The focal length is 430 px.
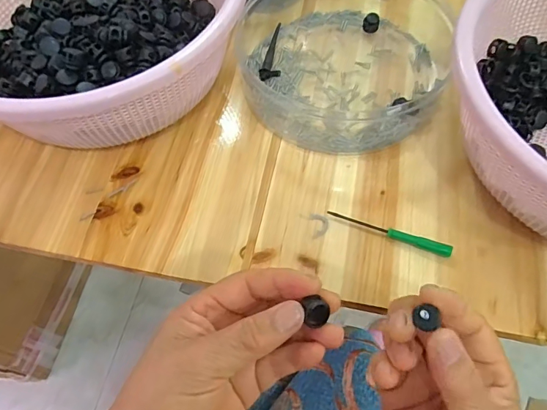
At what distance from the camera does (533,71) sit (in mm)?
389

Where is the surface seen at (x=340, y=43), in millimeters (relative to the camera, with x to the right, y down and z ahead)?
(70, -170, 453)

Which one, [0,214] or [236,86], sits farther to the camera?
[236,86]

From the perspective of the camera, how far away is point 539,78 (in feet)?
1.285

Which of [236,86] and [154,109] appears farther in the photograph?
[236,86]

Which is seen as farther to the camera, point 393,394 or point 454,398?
point 393,394

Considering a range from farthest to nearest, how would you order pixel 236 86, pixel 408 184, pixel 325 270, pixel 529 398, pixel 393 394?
pixel 529 398
pixel 236 86
pixel 408 184
pixel 325 270
pixel 393 394

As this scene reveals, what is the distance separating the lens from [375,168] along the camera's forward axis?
37.7cm

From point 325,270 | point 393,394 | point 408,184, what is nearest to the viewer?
point 393,394

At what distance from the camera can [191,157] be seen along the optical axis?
1.284 ft

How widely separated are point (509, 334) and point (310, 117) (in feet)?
0.789

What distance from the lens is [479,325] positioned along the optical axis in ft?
0.772

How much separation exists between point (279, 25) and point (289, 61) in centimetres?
5.4

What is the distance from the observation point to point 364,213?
35.7cm

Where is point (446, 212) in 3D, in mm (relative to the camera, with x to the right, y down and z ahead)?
(143, 6, 355)

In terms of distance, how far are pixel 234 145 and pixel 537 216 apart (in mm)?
248

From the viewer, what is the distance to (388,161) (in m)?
0.380

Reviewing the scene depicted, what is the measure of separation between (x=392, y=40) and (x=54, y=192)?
1.195 feet

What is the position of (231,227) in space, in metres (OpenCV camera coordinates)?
(-0.035, 0.018, 0.355)

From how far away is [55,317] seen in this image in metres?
1.034

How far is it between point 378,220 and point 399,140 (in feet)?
0.266

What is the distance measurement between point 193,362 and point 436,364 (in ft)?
0.397

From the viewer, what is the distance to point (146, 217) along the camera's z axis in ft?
1.192
